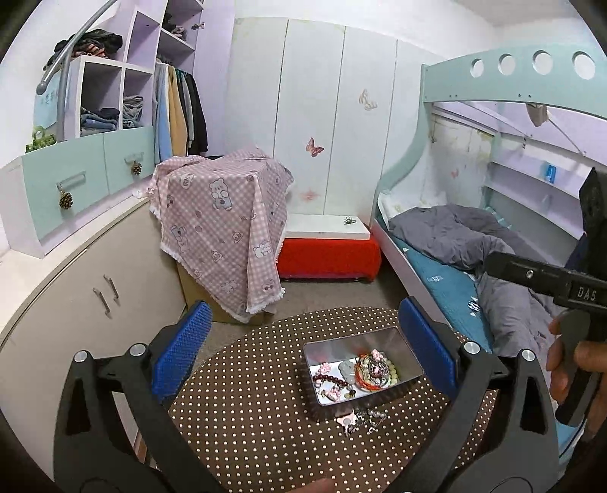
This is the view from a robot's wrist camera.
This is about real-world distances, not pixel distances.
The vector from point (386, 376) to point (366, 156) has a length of 1.5 m.
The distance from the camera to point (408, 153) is 1.5 m.
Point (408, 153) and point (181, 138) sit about 1.5 m from each other.
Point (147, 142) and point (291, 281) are 1.2 m apart.
